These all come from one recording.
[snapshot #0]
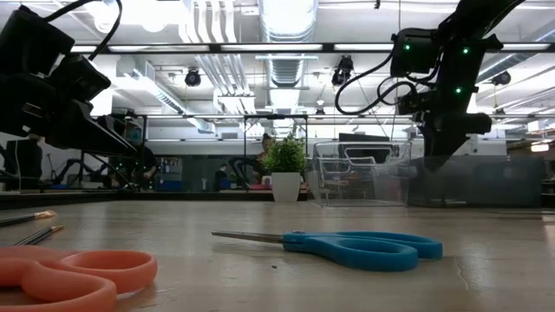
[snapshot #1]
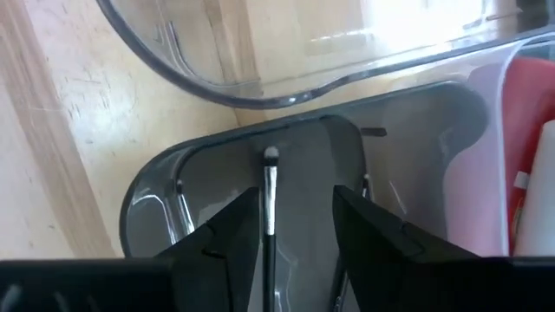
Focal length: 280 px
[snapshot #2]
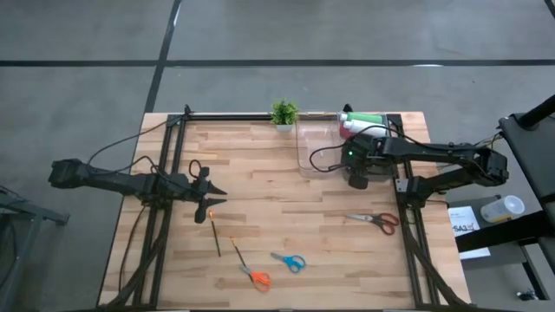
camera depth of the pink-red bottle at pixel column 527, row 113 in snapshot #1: 15.8 cm
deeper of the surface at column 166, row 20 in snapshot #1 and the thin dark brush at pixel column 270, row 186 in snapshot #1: The thin dark brush at pixel column 270, row 186 in snapshot #1
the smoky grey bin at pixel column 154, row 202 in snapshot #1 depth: 15.6 cm
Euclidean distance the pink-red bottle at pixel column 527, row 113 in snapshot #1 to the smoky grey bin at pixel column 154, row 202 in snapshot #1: 21.6 cm
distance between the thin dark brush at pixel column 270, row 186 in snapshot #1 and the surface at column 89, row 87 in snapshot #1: 11.0 cm
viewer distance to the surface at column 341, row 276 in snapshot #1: 19.9 cm
